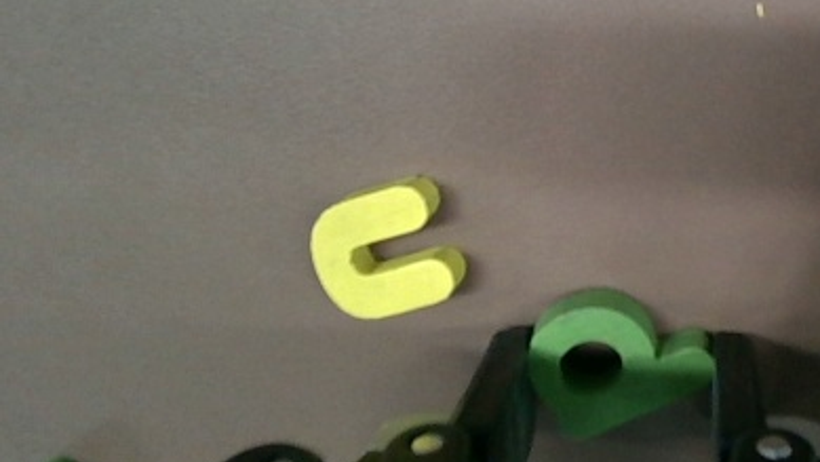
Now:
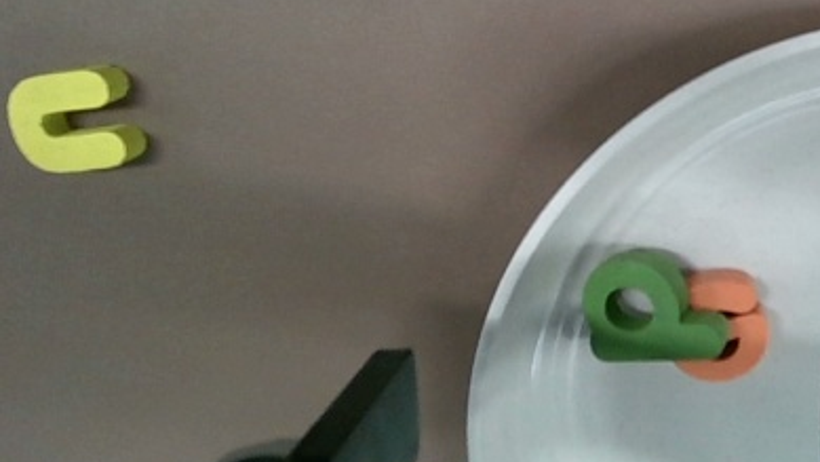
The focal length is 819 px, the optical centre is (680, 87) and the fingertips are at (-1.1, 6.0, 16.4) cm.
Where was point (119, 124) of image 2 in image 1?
[434, 247]
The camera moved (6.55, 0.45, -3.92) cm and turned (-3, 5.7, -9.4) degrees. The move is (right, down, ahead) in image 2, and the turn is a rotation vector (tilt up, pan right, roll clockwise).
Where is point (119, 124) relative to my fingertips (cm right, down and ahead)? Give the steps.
Same point in image 1: (434, 247)
Lens distortion: small
With the camera's turn undone = (434, 247) rotated by (3, -5.7, 9.4) degrees = (324, 158)
Disparity in x = 324 - 119 = 205 px
Pixels from centre = 324 - 680 = -356 px
Depth = (focal length * move right - pixels from centre * move ahead) / disparity = (819 * 6.55 - (-356) * (-3.92)) / 205 = (5364.45 - 1395.52) / 205 = 3968.93 / 205 = 19.4 cm
Right of the camera ≈ -13.5 cm
Down from the camera ≈ 0.9 cm
From the fingertips = (right, down, depth) - fingertips = (-13.5, 0.9, 19.4) - (-1.1, 6.0, 16.4) = (-12.4, -5.1, 3.0) cm
If I closed now, would that point be between the fingertips? no
